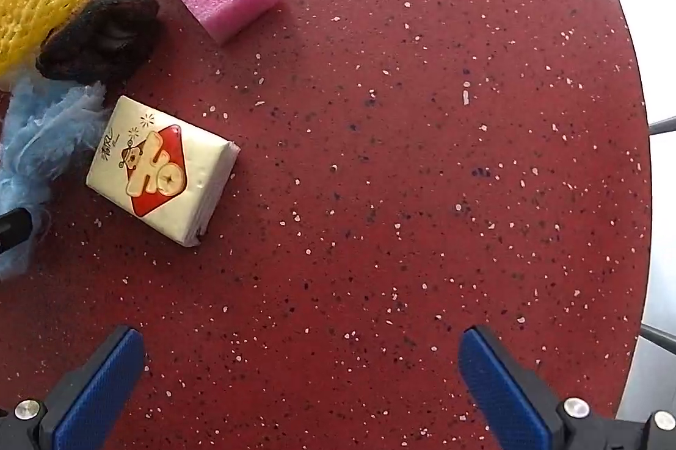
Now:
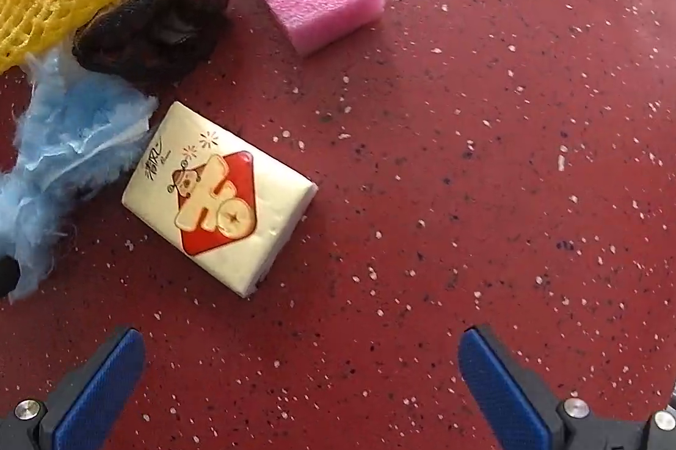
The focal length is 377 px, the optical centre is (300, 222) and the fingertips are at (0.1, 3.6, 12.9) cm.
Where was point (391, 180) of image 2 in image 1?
[303, 134]
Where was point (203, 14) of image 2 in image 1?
[136, 22]
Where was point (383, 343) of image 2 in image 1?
[315, 280]
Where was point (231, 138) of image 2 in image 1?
[165, 117]
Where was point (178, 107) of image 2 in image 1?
[123, 100]
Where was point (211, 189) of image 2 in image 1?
[151, 159]
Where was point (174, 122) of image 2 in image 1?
[121, 112]
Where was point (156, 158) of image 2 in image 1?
[108, 142]
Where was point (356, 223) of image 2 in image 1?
[276, 174]
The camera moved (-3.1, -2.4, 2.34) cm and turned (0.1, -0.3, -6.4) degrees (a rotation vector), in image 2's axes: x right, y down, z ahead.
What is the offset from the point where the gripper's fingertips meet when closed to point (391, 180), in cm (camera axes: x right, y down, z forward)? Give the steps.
In image 1: (303, 134)
Lens distortion: small
With the camera's turn undone = (303, 134) rotated by (-0.1, 0.3, 6.4) degrees = (315, 136)
Shift in x = 315 - 391 = -76 px
Pixels from centre = 315 - 300 = 15 px
Depth = (focal length · move right - pixels from centre · move ahead) / shift = (377 · (-3.1) - 15 · 2.34) / (-76) = (-1168.7 - 35.1) / (-76) = -1203.8 / (-76) = 15.8 cm
Right of the camera = (x - centre x) · depth / focal length = (391 - 300) · 15.8 / 377 = 3.8 cm
Down from the camera = (y - centre y) · depth / focal length = (180 - 222) · 15.8 / 377 = -1.8 cm
From the fingertips = (right, down, depth) - fingertips = (3.8, -1.8, 15.8) - (0.1, 3.6, 12.9) = (3.7, -5.4, 2.9) cm
Between the fingers? no
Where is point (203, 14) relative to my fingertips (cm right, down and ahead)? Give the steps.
In image 1: (136, 22)
Lens distortion: too large to triangulate
Depth ≈ 14.2 cm
Right of the camera ≈ -4.2 cm
Down from the camera ≈ -9.1 cm
From the fingertips = (right, down, depth) - fingertips = (-4.2, -9.1, 14.2) - (0.1, 3.6, 12.9) = (-4.3, -12.7, 1.3) cm
Between the fingers? no
